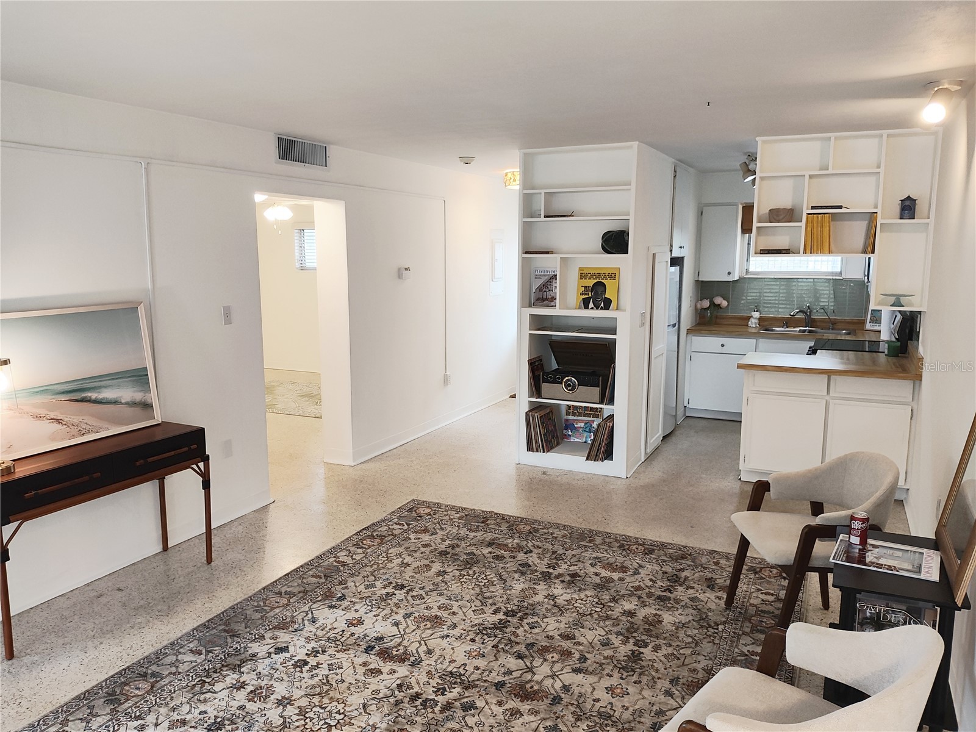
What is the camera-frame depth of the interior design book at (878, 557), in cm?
234.1
